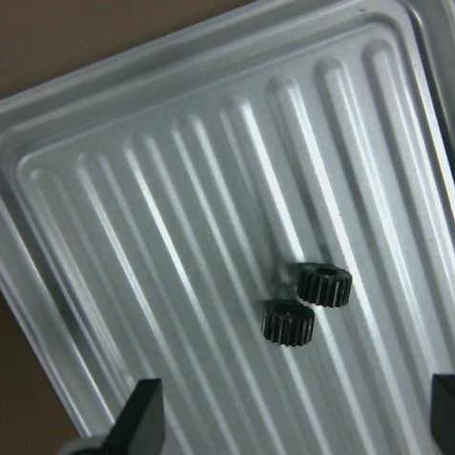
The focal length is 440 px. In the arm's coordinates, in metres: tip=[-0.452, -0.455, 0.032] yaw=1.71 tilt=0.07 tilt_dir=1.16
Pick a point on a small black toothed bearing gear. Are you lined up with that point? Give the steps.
Small black toothed bearing gear: at (323, 284)
Going straight down, the gripper lands at: (282, 340)
Offset right in the picture ≈ 0.015 m
Offset up in the picture ≈ 0.032 m
Picture right, in the arm's axes = (cos(yaw), sin(yaw)) = (cos(1.71), sin(1.71)) = (-0.139, 0.990)
Picture up, in the arm's axes = (-sin(yaw), cos(yaw)) = (-0.990, -0.139)
Move = offset right * picture right + offset up * picture up = 0.015 * (-0.139, 0.990) + 0.032 * (-0.990, -0.139) = (-0.034, 0.010) m
New position = tip + move = (-0.452, -0.455) + (-0.034, 0.010) = (-0.486, -0.445) m
Length of the move = sqrt((-0.034)^2 + 0.010^2) = 0.035 m
Lined up (within 0.02 m)? 0.035 >= 0.02, so no
